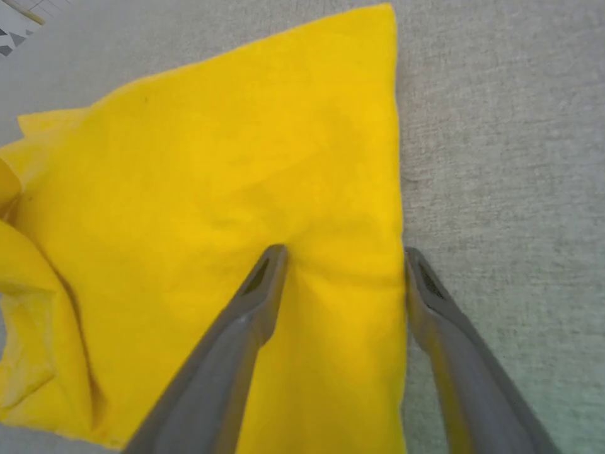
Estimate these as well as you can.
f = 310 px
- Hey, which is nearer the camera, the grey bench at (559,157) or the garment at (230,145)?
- the grey bench
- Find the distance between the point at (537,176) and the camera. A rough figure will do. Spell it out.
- eight centimetres
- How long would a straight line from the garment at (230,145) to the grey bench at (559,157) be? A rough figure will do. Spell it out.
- eleven centimetres
